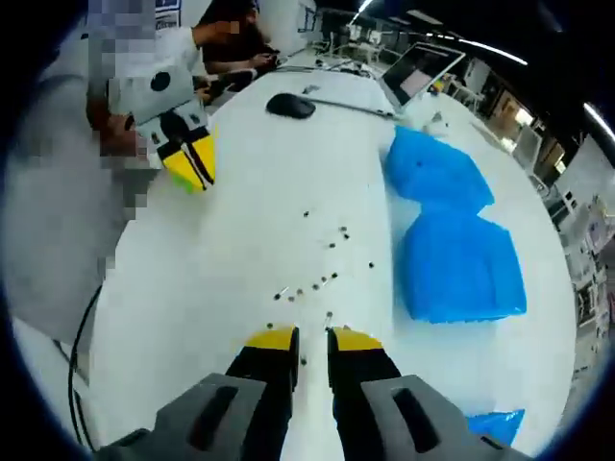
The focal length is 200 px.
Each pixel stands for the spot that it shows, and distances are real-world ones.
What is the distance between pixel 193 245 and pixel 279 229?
0.310 feet

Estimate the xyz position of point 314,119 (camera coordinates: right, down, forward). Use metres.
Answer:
(0.002, -0.216, 0.347)

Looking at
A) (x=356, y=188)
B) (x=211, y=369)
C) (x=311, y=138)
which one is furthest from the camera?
(x=311, y=138)

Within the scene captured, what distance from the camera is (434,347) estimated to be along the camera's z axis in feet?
0.508

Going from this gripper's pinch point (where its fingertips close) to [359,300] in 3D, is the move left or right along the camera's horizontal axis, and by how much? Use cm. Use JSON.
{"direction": "right", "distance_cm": 3.2}

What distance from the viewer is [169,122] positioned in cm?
15.2

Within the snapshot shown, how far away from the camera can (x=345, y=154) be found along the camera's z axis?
29.3 cm

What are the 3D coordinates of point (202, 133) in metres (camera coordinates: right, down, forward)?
(-0.124, -0.109, 0.182)

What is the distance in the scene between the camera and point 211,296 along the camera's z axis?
0.533 feet

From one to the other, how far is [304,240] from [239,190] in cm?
10.3

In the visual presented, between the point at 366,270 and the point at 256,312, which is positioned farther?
the point at 366,270

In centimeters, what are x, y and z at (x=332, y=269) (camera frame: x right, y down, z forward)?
(1.8, 3.6, 19.1)

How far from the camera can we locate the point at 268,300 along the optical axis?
6.64 inches

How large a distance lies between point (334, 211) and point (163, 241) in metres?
0.201

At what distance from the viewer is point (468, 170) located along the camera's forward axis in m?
0.277

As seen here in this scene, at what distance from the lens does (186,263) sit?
0.174m

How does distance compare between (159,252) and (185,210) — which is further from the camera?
(185,210)

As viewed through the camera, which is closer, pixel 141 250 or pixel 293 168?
pixel 141 250

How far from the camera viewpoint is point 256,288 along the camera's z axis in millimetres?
173

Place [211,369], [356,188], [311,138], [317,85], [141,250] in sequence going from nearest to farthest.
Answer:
[211,369]
[141,250]
[356,188]
[311,138]
[317,85]

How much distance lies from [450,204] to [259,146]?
30.0 centimetres

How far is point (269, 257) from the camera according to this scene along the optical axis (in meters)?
0.190

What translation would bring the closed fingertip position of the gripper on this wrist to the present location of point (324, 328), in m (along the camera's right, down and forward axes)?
(-0.002, 0.028, 0.033)

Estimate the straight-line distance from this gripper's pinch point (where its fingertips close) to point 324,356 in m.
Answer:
0.054

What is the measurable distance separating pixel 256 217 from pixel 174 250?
0.326 ft

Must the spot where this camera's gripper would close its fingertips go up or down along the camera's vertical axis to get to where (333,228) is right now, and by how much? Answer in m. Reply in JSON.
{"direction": "up", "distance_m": 0.060}

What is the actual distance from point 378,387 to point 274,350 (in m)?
0.049
